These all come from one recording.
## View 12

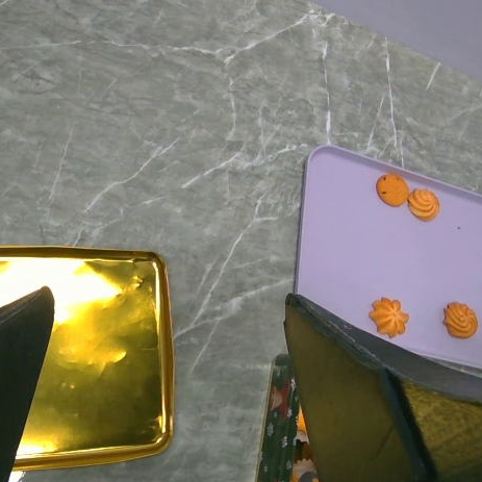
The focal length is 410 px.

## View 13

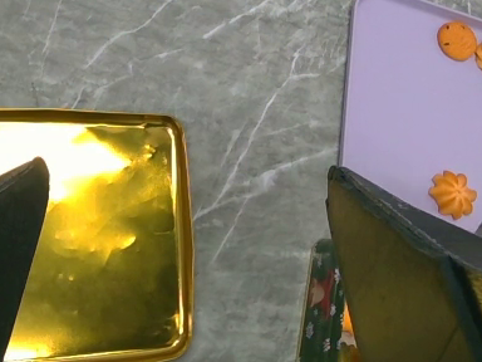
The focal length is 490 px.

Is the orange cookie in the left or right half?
Right
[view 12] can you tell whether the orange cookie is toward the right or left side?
Right
